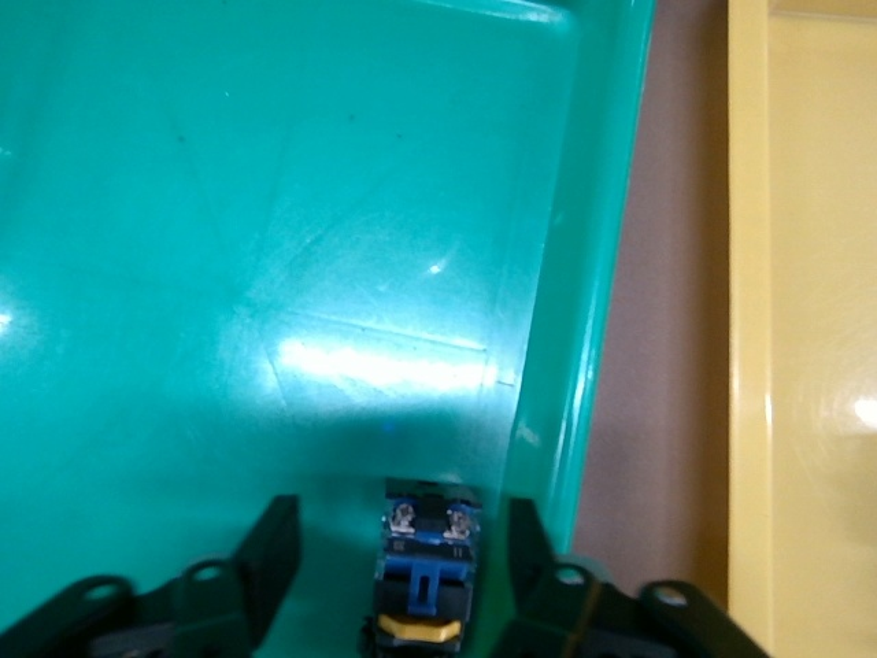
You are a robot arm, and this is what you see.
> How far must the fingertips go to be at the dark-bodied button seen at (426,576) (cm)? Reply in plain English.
Straight-line range from the fingertips to the dark-bodied button seen at (426,576): 1.6cm.
